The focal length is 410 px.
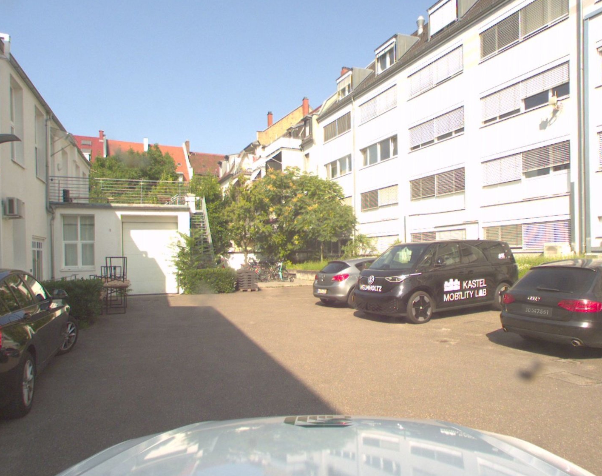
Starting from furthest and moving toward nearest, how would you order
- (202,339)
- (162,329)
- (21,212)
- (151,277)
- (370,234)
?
(370,234) > (151,277) > (21,212) > (162,329) > (202,339)

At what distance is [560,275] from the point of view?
6555 mm

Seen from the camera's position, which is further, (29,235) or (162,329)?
(29,235)

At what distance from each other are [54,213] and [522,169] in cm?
2010

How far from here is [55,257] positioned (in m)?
17.7

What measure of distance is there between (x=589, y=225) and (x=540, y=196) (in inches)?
96.4

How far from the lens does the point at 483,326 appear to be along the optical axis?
857 cm

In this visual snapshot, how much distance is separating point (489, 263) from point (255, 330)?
6.19 metres

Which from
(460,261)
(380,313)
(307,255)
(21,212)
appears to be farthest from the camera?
(307,255)

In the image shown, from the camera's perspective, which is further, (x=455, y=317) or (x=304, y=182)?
(x=304, y=182)

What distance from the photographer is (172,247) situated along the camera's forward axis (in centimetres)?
1966

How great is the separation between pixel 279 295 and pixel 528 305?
1160 cm

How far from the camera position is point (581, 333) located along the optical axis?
17.9 feet

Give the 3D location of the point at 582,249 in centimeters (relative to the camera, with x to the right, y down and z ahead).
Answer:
(1071, 43, 1539)

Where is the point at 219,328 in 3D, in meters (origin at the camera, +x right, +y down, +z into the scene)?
(-1.75, 1.92, 8.82)

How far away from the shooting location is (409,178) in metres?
24.5

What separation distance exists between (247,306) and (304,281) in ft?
35.2

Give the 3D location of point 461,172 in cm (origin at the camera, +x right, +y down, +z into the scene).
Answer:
(973, -385, 2479)

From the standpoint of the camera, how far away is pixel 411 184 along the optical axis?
24501 mm

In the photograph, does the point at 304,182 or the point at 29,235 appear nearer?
the point at 29,235

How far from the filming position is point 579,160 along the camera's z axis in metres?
15.6

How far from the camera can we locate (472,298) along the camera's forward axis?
10.0 meters

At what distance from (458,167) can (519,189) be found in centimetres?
368
